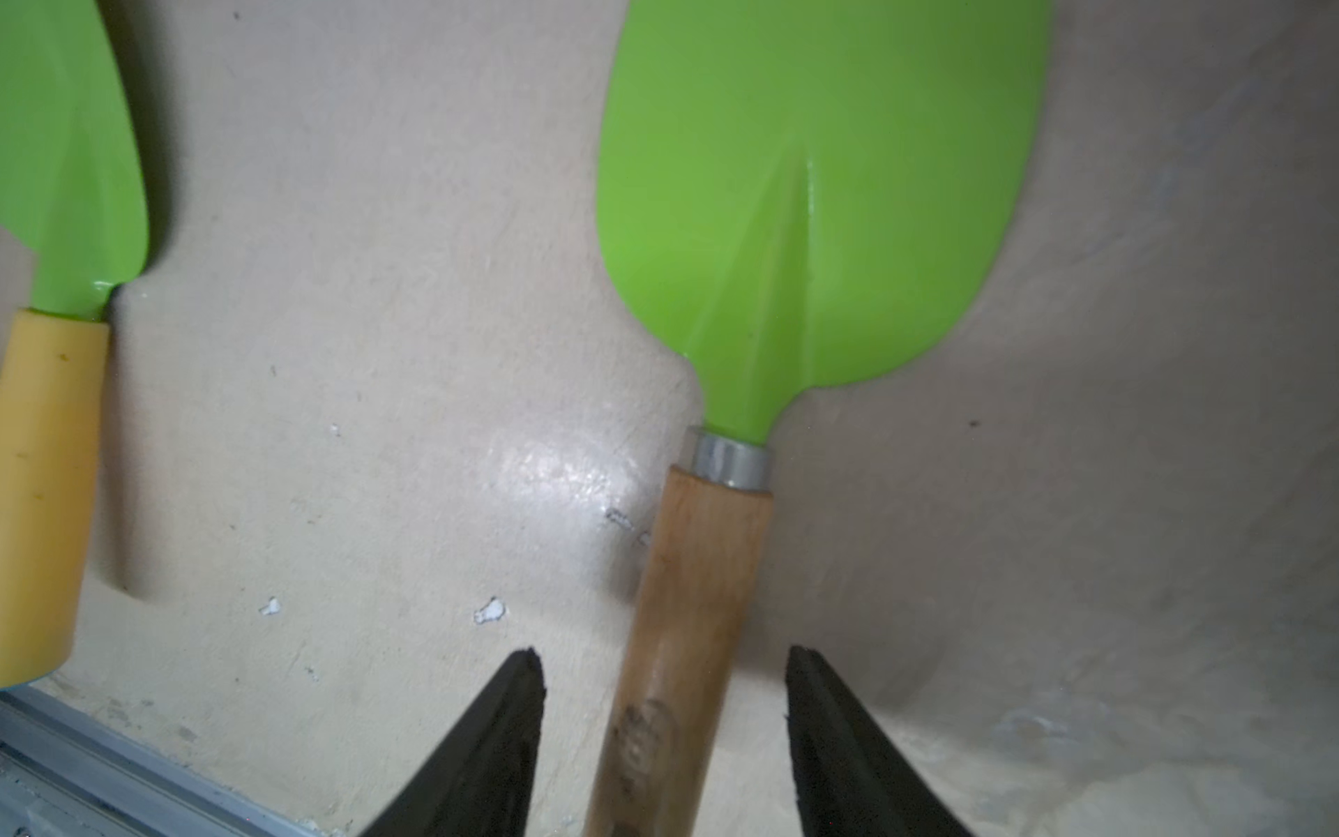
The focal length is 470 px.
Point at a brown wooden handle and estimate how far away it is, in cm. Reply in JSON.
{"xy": [708, 530], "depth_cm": 8.7}
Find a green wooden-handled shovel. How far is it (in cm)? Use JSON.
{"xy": [816, 141], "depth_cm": 8.6}
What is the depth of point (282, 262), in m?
0.125
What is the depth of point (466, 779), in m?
0.064
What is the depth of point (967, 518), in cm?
9.6
